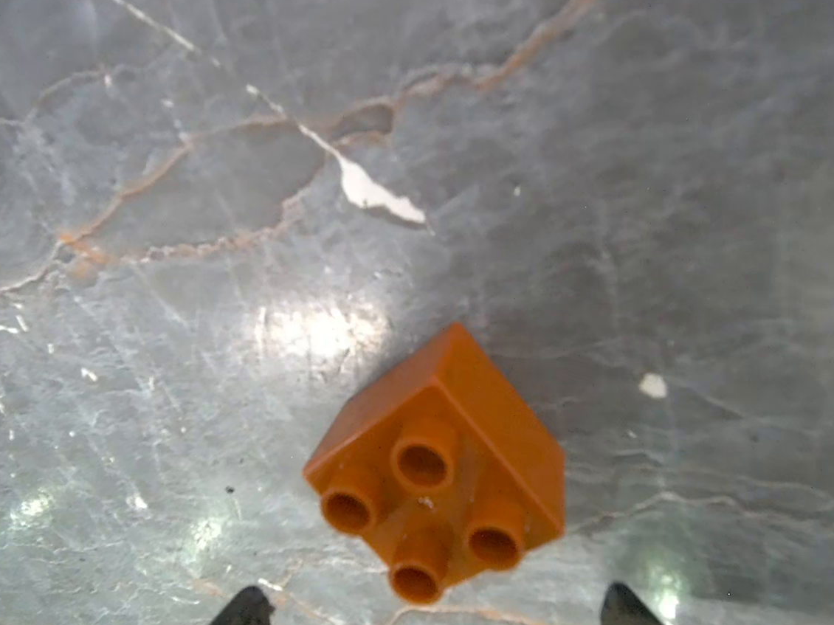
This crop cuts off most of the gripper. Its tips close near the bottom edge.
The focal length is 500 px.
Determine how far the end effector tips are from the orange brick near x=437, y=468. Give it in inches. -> Around 1.5 in
